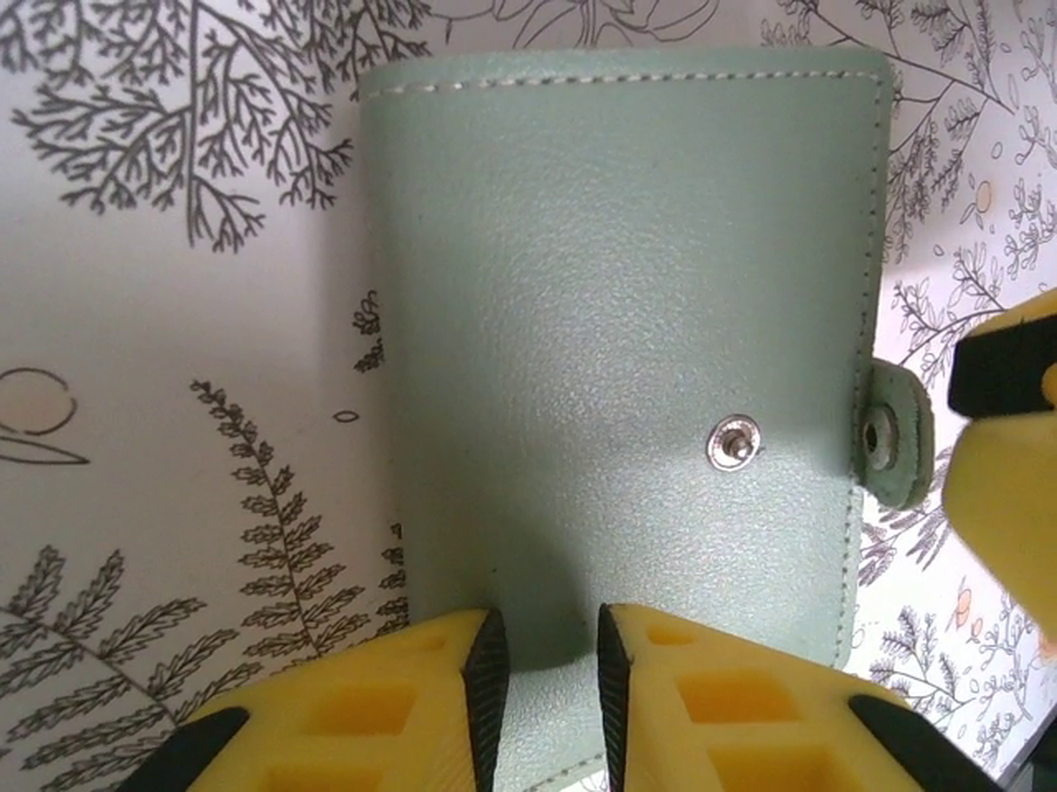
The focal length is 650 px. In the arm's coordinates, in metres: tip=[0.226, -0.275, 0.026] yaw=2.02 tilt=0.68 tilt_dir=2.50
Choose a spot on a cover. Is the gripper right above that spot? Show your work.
Cover: at (628, 330)
Spot straight below the gripper: (546, 632)
Error right in the picture ≈ 0.007 m
Error up in the picture ≈ 0.044 m
Picture right, in the arm's axes = (cos(yaw), sin(yaw)) = (cos(2.02), sin(2.02)) = (-0.434, 0.901)
Picture up, in the arm's axes = (-sin(yaw), cos(yaw)) = (-0.901, -0.434)
Move = error right · picture right + error up · picture up = 0.007 · (-0.434, 0.901) + 0.044 · (-0.901, -0.434) = (-0.043, -0.013) m
Goal = tip + move = (0.226, -0.275) + (-0.043, -0.013) = (0.183, -0.288) m
Length of the move = √((-0.043)² + (-0.013)²) = 0.045 m
Lined up (within 0.02 m)? 0.045 ≥ 0.02, so no
